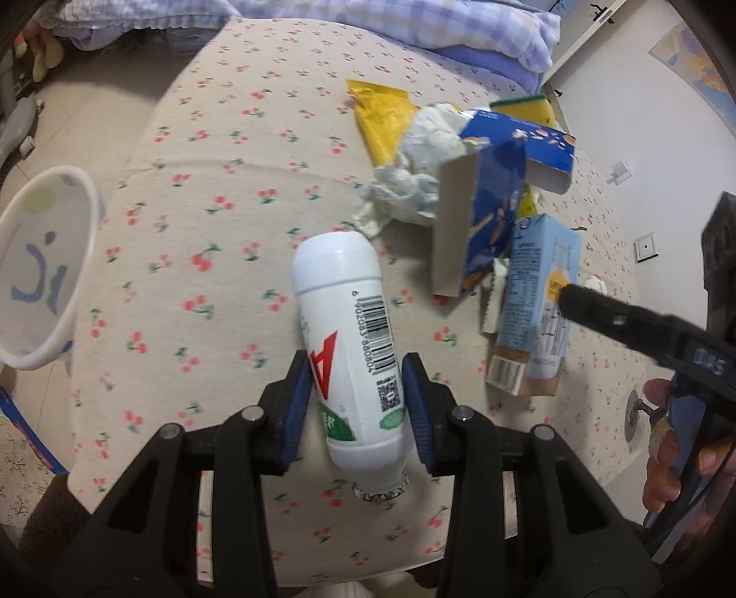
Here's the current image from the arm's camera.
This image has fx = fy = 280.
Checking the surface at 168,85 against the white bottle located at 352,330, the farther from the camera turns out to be the surface at 168,85.
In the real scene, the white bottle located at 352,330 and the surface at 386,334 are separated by 1.4 cm, point to point.
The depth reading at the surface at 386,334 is 10.3 cm.
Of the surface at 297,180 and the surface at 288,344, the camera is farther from the surface at 297,180.
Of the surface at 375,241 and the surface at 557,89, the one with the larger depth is the surface at 557,89.
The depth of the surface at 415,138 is 16.1 cm.
